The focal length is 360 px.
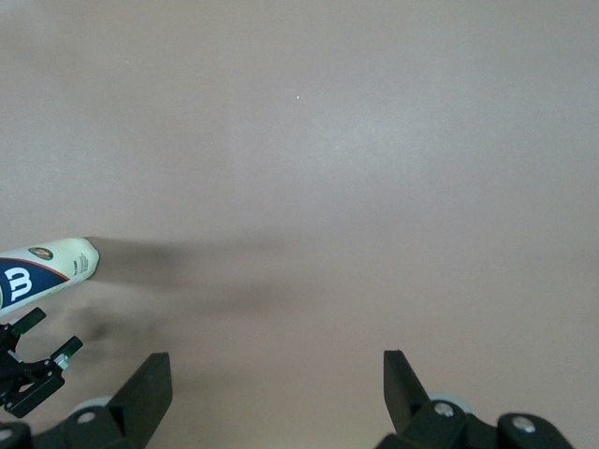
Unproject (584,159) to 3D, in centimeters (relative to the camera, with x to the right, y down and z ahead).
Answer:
(45.4, -10.7, 57.5)

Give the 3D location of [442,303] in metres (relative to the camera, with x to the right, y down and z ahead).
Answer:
(0.235, 0.130, 0.603)

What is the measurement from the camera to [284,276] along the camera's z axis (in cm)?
59.9

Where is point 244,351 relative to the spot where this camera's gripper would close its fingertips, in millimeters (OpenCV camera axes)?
(-86, 153, 450)

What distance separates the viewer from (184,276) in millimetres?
599

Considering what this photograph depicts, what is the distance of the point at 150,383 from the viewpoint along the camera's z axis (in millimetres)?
129

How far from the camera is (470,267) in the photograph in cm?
59.7

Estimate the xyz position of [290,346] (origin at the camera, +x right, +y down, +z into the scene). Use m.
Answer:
(-0.019, 0.204, 0.613)

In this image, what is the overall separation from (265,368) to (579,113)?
25.86 inches

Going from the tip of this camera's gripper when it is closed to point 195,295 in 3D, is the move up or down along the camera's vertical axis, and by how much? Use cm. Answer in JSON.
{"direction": "down", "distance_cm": 5.6}

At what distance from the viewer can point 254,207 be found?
587 mm

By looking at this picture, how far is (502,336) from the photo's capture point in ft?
2.000

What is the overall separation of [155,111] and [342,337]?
1.563 feet

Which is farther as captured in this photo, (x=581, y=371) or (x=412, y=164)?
(x=581, y=371)

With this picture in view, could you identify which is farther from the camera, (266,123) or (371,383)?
(371,383)

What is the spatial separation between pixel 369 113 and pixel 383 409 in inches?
19.67

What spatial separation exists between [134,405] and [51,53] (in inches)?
25.50

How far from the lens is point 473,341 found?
61.1 cm

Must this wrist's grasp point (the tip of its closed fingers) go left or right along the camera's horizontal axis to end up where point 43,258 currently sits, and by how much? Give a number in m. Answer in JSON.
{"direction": "left", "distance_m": 0.329}

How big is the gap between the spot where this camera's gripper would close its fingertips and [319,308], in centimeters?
45.0

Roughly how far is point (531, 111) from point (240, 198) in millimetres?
482

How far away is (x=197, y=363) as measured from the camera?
61.6 centimetres

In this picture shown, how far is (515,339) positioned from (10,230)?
33.98 inches

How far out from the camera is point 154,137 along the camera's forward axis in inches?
22.65
